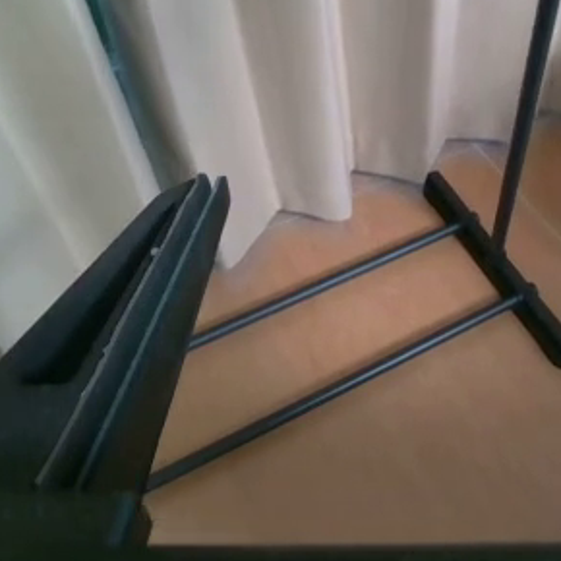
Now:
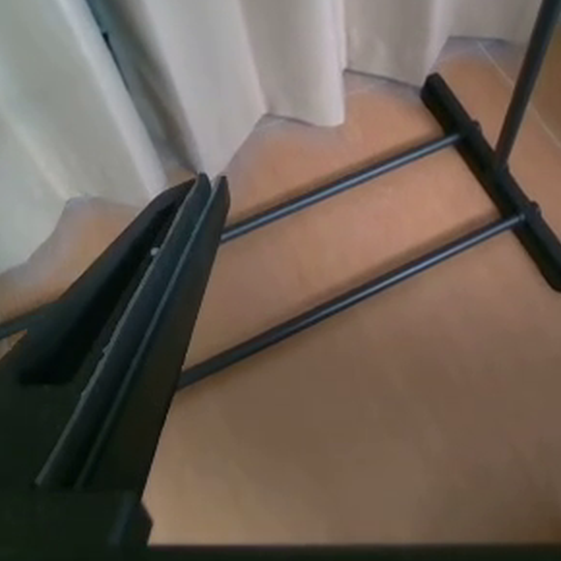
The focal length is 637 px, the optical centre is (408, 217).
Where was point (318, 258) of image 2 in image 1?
[328, 341]
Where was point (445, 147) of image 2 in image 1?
[447, 237]
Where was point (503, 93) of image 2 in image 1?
[499, 188]
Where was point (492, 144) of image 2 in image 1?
[489, 230]
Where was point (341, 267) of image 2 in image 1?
[350, 350]
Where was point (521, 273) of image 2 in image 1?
[522, 351]
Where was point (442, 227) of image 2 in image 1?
[445, 310]
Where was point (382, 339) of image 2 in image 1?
[390, 417]
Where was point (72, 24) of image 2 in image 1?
[114, 126]
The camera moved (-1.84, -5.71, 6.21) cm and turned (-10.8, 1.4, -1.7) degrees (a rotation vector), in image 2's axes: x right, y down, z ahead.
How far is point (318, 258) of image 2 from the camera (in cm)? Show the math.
Same point in image 1: (328, 341)
Lens distortion: small
With the camera's turn undone = (328, 341) rotated by (10.8, -1.4, 1.7) degrees = (312, 217)
Disparity in y = 217 − 258 = -41 px
Pixels from centre = 217 − 217 = 0 px
Depth = (focal length × move down − pixels from centre × move ahead) / disparity = (637 × (-5.71) − 0 × 6.21) / (-41) = (-3637.27 − 0) / (-41) = -3637.27 / (-41) = 88.7 cm
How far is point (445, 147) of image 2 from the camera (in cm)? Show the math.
Same point in image 1: (447, 237)
Lens distortion: small
With the camera's turn undone = (447, 237) rotated by (10.8, -1.4, 1.7) degrees = (433, 117)
Disparity in y = 117 − 147 = -30 px
Pixels from centre = 117 − 217 = -100 px
Depth = (focal length × move down − pixels from centre × move ahead) / disparity = (637 × (-5.71) − (-100) × 6.21) / (-30) = (-3637.27 − (-621)) / (-30) = -3016.27 / (-30) = 100.5 cm
